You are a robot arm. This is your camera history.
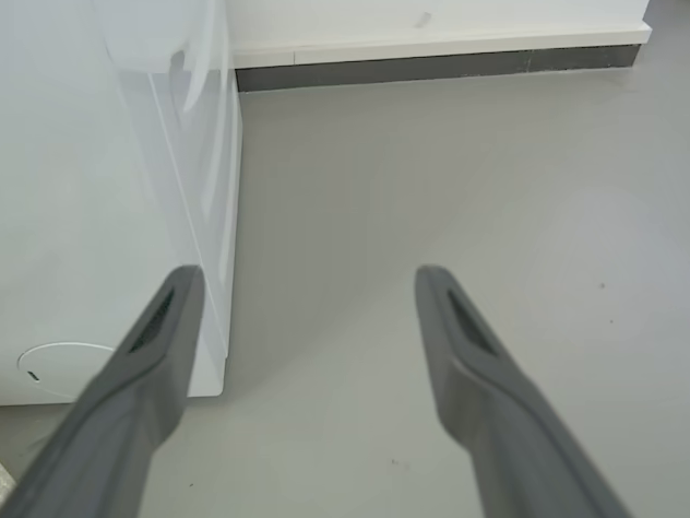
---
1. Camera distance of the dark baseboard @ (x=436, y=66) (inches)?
36.0
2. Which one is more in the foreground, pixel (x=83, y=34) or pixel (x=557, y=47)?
pixel (x=83, y=34)
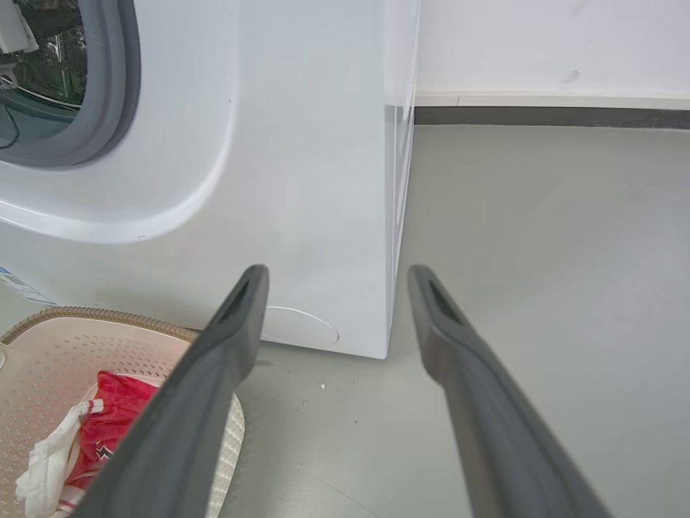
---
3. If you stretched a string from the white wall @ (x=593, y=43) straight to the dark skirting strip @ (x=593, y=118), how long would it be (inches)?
6.2
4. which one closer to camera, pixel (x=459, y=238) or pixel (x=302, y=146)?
pixel (x=302, y=146)
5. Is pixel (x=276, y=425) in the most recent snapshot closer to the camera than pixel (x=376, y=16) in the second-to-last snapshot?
yes
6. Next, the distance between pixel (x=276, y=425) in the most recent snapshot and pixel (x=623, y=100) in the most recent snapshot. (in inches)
33.9
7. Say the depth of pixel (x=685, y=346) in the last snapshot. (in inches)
18.2
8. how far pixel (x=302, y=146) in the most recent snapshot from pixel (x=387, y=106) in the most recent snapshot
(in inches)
2.1
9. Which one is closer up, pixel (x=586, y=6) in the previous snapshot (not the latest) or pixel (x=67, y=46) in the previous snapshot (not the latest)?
pixel (x=67, y=46) in the previous snapshot (not the latest)
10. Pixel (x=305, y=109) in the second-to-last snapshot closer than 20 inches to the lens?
no
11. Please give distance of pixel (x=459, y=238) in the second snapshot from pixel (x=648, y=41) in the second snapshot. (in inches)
19.4
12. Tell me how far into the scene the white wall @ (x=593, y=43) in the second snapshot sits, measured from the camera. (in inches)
24.9
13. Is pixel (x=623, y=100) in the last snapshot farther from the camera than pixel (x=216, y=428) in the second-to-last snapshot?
yes
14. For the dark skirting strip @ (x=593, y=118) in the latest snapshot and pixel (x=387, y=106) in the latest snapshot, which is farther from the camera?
dark skirting strip @ (x=593, y=118) in the latest snapshot
